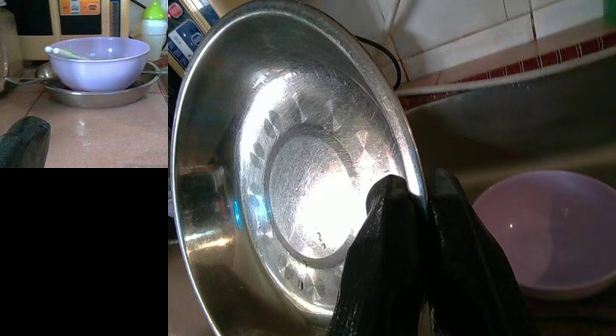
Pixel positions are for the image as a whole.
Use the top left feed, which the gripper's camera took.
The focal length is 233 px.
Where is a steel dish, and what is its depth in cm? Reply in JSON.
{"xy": [95, 94], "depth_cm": 28.1}
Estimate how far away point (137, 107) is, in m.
0.309
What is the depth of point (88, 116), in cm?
29.3
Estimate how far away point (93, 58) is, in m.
0.367
